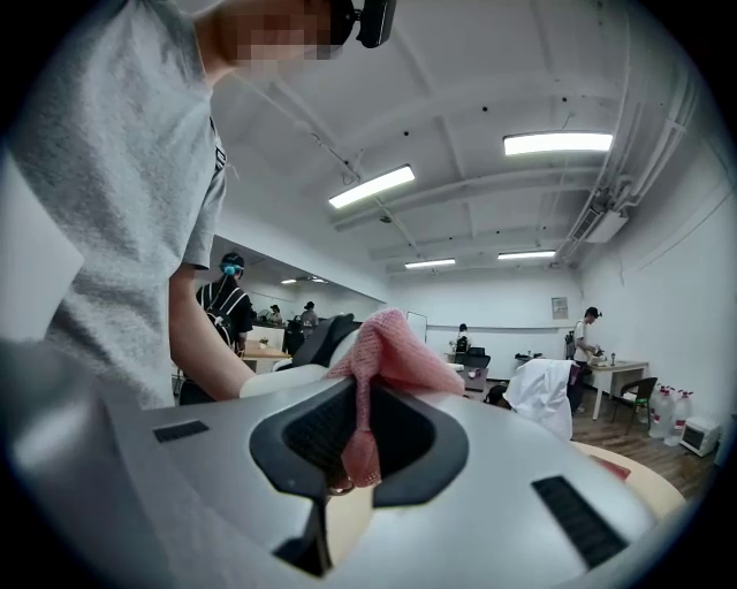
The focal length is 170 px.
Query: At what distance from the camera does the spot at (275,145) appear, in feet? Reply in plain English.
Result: Close to 7 feet.
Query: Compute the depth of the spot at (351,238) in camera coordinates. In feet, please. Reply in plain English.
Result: Around 15 feet.
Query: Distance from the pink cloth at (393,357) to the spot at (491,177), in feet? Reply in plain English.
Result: Somewhere around 11 feet.
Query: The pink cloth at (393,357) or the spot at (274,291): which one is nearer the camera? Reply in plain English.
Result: Pretty sure it's the pink cloth at (393,357).
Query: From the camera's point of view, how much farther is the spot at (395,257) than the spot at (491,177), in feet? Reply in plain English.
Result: It's 9 feet deeper.
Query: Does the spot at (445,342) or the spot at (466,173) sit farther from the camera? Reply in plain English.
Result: The farther one is the spot at (445,342).
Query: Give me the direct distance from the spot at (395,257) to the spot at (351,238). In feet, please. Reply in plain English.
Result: I get 4 feet.
